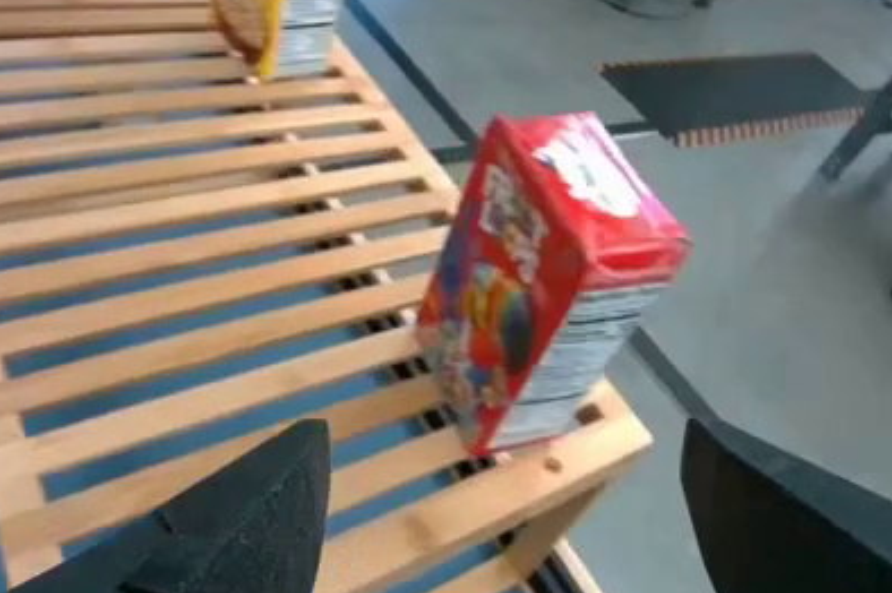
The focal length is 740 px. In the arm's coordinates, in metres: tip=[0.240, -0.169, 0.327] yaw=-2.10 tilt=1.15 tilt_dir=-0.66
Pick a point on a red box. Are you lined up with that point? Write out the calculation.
Red box: at (539, 281)
Spot straight below the gripper: below the picture
Error right in the picture ~ 0.037 m
Error up in the picture ~ 0.120 m
Picture right, in the arm's axes = (cos(yaw), sin(yaw)) = (cos(-2.10), sin(-2.10)) = (-0.505, -0.863)
Picture up, in the arm's axes = (-sin(yaw), cos(yaw)) = (0.863, -0.505)
Move = error right * picture right + error up * picture up = 0.037 * (-0.505, -0.863) + 0.120 * (0.863, -0.505) = (0.085, -0.093) m
New position = tip + move = (0.240, -0.169) + (0.085, -0.093) = (0.325, -0.262) m
Distance to move = sqrt(0.085**2 + (-0.093)**2) = 0.126 m
Lined up (within 0.02 m)? 0.126 >= 0.02, so no
